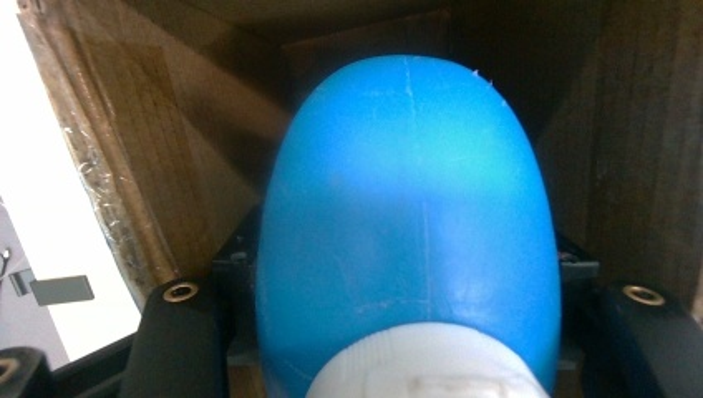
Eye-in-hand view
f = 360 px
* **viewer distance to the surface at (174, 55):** 8.4 cm.
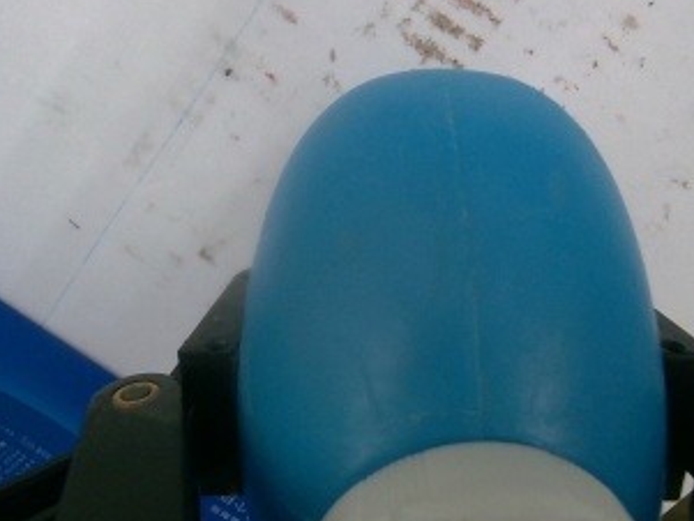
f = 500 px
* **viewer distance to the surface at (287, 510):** 6.5 cm.
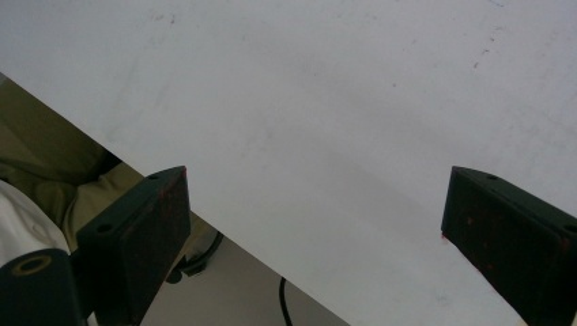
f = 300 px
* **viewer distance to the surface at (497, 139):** 22.0 cm.
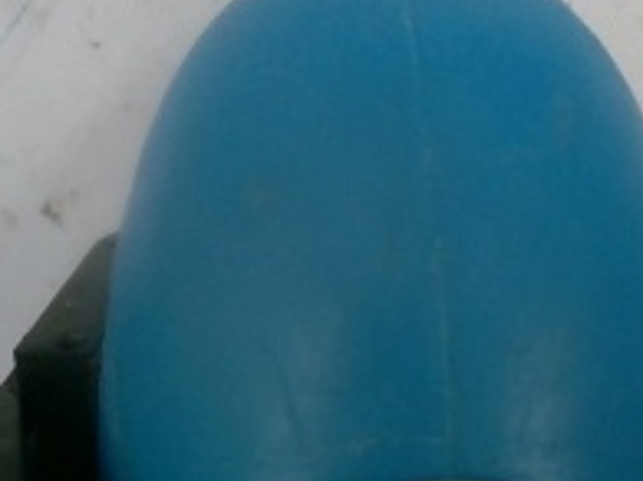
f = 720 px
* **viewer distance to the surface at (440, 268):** 6.7 cm.
